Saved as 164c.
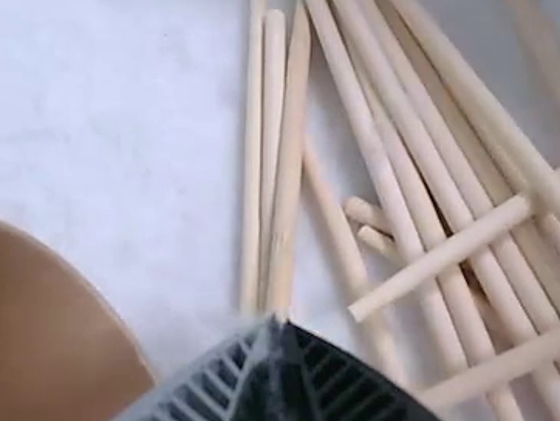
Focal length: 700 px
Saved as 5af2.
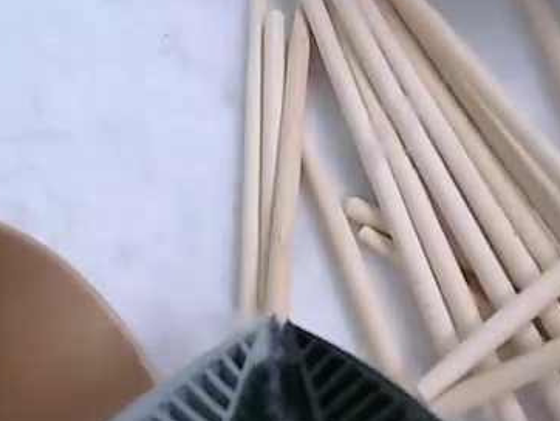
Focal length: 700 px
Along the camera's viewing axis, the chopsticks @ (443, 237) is 155 millimetres out.
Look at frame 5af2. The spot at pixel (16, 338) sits 156 millimetres from the camera.
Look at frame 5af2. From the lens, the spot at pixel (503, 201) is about 153 millimetres away.
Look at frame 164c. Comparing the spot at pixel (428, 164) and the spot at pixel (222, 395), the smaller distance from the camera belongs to the spot at pixel (222, 395).
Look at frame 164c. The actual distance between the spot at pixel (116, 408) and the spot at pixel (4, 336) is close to 29 millimetres.
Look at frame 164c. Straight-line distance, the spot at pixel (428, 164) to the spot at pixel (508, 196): 19 millimetres.
